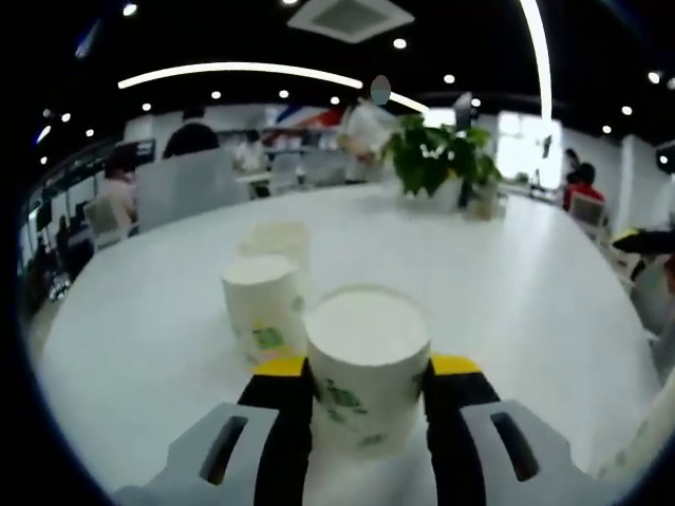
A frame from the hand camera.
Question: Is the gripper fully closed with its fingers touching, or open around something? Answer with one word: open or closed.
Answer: Open

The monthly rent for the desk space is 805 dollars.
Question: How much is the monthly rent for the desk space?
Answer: 805 dollars

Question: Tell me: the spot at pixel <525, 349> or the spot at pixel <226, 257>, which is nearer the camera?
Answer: The spot at pixel <525, 349>

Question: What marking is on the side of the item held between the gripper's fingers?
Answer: Small green printed designs

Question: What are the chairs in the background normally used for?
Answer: They are normally used for sitting on.

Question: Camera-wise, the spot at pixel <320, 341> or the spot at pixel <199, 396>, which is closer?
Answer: The spot at pixel <320, 341>

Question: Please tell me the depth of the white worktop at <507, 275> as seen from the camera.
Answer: 10.5 inches

